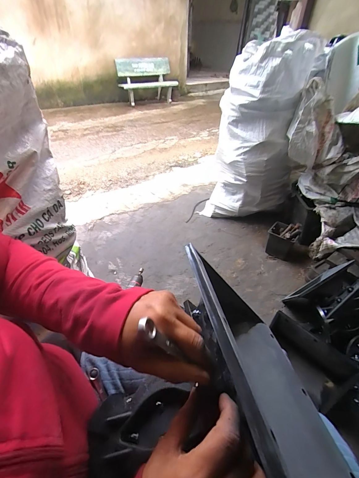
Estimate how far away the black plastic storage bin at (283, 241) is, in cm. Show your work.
Edges: (290, 223), (278, 259)
Actual span ≈ 19.0 cm
Span in pixels = sqrt((290 - 278)^2 + (259 - 223)^2) = 38 px
Focal length ≈ 250 px
Distance from the camera = focal length * actual span / span in pixels = 250 * 19.0 / 38 = 125.0 cm
